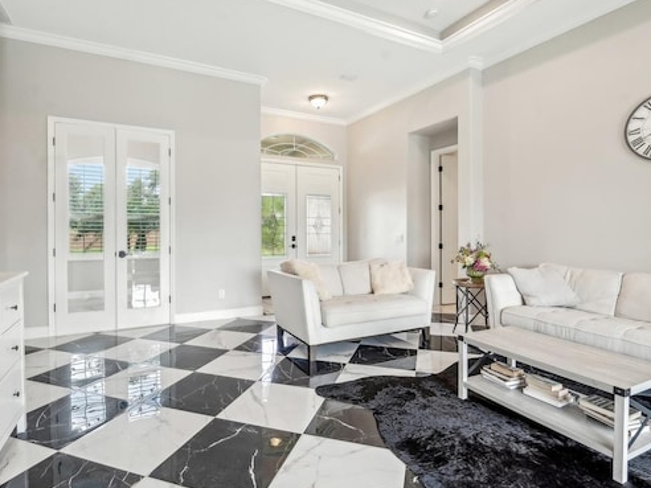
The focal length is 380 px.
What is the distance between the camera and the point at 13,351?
199cm

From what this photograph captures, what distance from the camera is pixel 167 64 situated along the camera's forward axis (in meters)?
4.35

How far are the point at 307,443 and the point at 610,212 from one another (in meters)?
3.36

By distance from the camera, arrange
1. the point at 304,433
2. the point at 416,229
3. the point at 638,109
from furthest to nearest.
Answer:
the point at 416,229
the point at 638,109
the point at 304,433

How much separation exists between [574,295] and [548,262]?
2.12 ft

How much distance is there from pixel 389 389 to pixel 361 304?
0.85 metres

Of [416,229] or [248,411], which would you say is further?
[416,229]

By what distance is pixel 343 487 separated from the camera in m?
1.71

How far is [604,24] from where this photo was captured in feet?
11.6

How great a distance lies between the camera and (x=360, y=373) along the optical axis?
10.0ft

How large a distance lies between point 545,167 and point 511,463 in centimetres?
315

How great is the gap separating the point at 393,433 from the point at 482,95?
4.06m

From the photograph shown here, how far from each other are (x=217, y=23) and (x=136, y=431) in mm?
3485

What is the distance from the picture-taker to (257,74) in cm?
482

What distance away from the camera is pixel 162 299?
4.42 m

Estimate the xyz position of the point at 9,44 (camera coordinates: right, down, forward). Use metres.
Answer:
(-3.15, -1.99, 3.63)

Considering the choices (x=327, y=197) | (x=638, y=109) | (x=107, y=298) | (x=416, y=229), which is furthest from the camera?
(x=327, y=197)

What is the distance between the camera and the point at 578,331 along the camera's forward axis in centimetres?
292

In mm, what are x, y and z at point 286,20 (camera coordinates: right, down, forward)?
(-377, -2122, 3561)

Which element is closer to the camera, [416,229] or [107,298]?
[107,298]

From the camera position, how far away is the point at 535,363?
85.1 inches

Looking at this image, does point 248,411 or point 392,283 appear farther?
point 392,283

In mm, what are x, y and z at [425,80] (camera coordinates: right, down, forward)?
(1311, -2176, 5072)
